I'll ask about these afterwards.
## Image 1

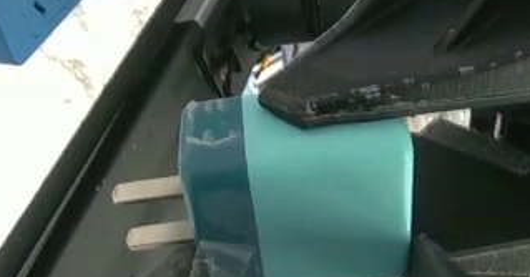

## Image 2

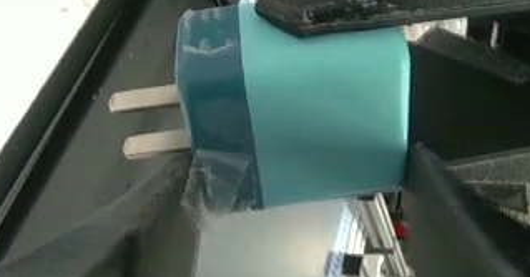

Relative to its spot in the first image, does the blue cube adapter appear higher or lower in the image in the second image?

Higher

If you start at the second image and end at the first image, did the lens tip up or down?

Up

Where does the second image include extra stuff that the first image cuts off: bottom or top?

Bottom

